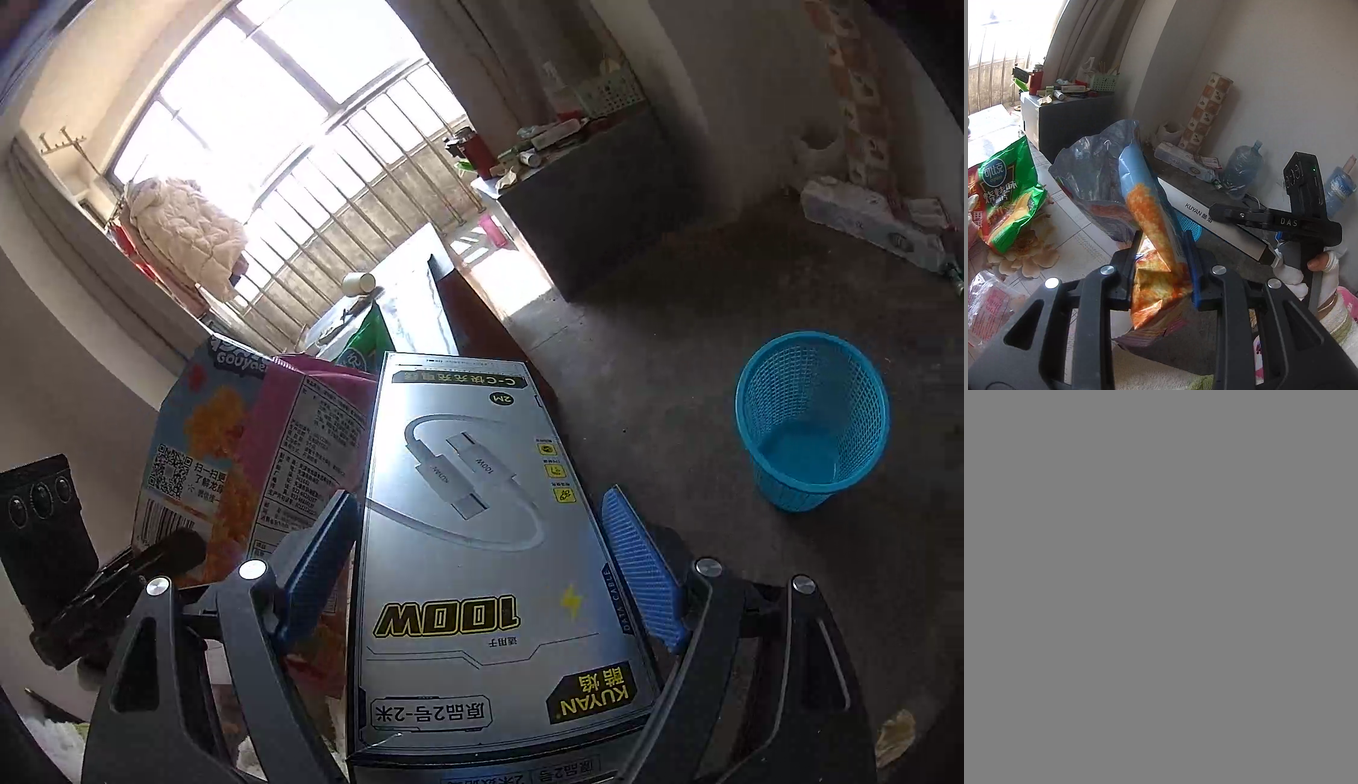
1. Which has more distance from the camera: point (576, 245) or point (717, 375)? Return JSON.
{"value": "point (576, 245)"}
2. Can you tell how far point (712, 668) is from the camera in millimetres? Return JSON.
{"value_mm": 42}
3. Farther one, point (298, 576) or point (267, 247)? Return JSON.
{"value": "point (267, 247)"}
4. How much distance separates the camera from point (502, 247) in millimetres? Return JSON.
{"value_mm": 1643}
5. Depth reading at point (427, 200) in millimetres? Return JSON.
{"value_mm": 2063}
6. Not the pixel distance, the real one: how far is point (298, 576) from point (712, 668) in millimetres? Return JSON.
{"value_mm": 91}
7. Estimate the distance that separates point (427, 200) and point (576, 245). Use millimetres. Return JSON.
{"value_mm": 1451}
